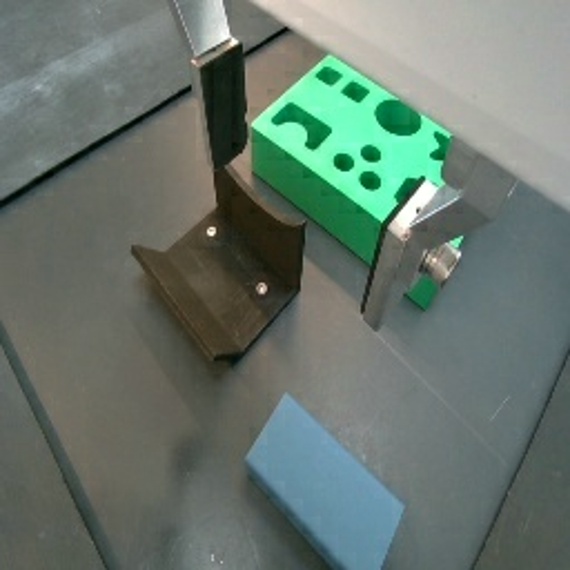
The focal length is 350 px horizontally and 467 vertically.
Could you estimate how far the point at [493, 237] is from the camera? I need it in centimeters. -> 37.8
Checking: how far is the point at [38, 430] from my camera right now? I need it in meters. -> 0.269
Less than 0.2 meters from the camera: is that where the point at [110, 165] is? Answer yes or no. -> No
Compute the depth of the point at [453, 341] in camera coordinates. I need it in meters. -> 0.321
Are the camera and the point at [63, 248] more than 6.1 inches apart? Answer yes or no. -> Yes
